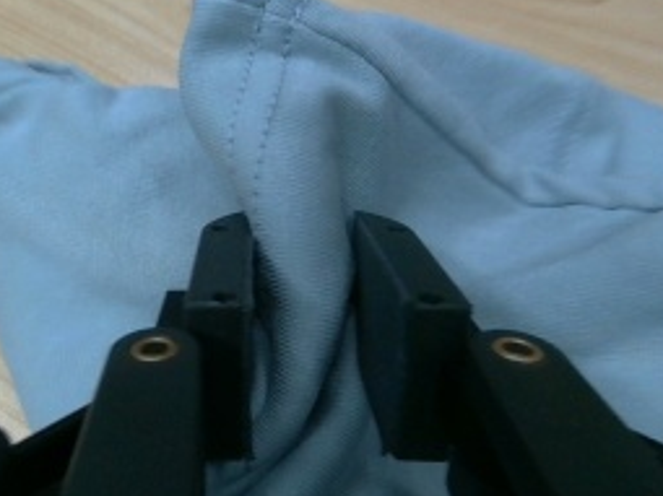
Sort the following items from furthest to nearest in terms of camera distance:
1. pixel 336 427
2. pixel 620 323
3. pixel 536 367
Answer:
pixel 620 323 → pixel 336 427 → pixel 536 367

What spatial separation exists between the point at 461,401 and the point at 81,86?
15.2cm

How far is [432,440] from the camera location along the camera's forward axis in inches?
3.29

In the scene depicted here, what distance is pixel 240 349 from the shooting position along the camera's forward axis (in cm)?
7.6

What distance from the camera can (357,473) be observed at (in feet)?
0.37

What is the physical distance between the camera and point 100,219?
0.481 feet

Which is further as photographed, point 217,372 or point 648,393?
point 648,393

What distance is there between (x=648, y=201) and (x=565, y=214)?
18 millimetres

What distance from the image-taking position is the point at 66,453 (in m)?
0.06

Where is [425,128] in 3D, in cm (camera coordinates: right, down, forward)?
(2.6, -3.4, 16.4)

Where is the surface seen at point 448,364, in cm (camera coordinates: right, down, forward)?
(1.5, 1.6, 8.0)

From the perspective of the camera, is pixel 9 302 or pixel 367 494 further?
pixel 9 302

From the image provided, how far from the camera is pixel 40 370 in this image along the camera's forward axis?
0.13 meters

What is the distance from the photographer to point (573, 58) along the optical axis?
18.3cm

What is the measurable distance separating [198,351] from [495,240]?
100 mm

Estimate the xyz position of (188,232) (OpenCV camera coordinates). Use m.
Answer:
(-0.037, -0.004, 0.143)

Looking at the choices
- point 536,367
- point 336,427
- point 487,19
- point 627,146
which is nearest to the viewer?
point 536,367

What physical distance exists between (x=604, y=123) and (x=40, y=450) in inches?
6.44

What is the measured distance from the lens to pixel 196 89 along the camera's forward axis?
0.13 metres

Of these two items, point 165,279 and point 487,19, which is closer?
point 165,279

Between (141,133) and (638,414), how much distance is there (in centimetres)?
13.8

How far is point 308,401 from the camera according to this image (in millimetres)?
100

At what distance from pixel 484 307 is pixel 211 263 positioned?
72 millimetres
